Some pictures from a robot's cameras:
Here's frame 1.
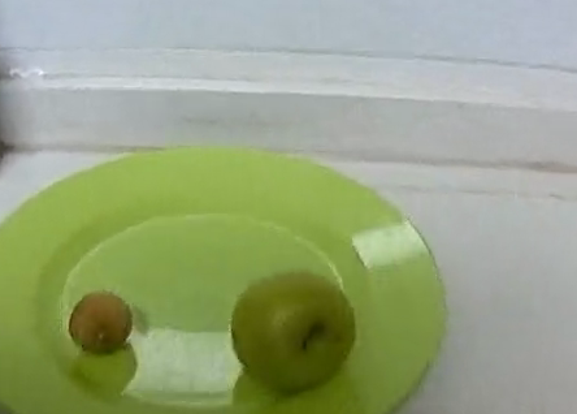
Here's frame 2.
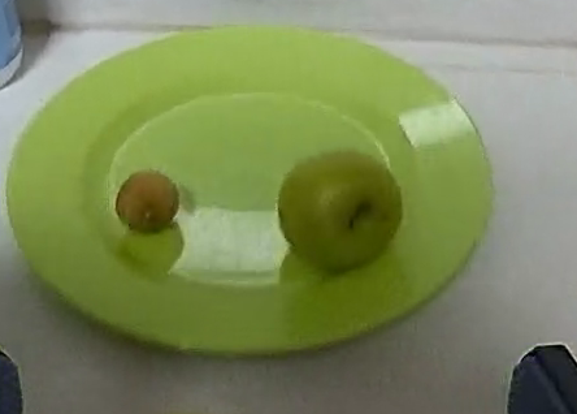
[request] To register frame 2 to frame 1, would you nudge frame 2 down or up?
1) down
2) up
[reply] 1
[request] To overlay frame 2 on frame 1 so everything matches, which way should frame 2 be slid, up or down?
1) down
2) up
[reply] 1
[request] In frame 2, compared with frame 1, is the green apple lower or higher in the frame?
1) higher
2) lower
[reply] 1
